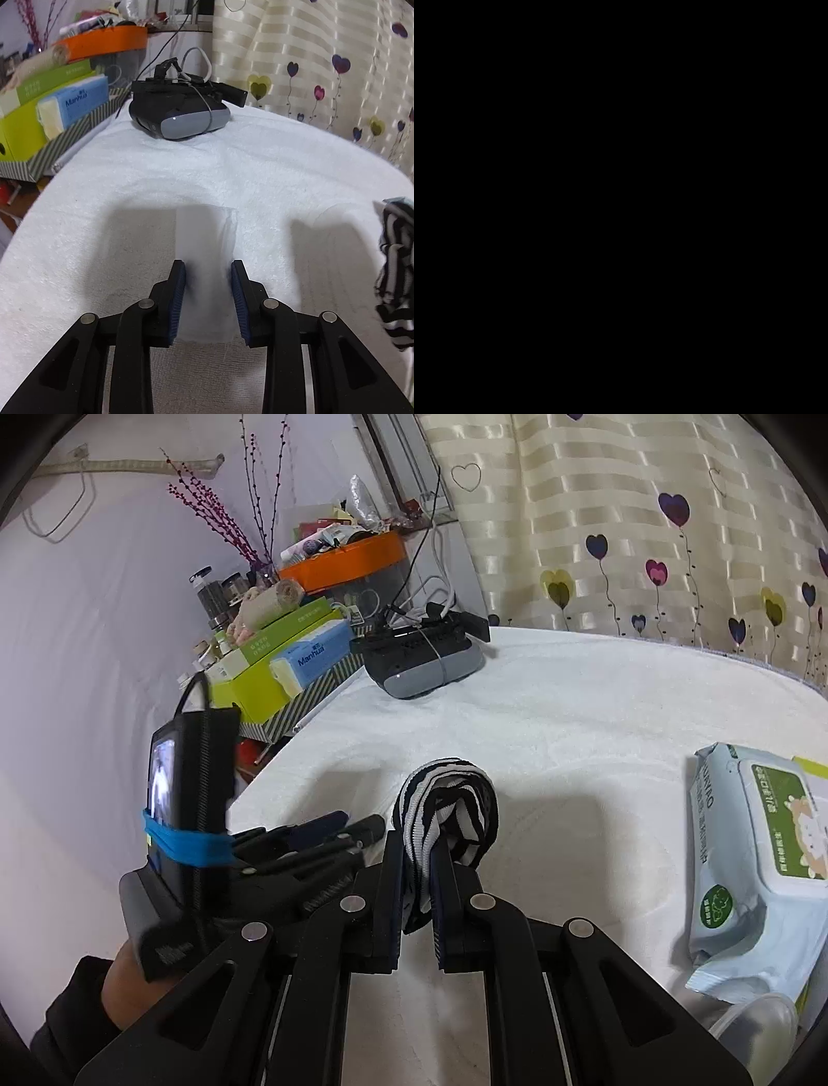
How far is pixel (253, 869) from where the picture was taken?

133 millimetres.

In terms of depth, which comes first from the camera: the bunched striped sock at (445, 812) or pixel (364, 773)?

The bunched striped sock at (445, 812).

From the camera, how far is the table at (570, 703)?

283 millimetres.

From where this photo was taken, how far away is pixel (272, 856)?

194 millimetres.

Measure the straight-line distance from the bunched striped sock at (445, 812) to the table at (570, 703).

231 millimetres.

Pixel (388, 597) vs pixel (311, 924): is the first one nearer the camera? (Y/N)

N.

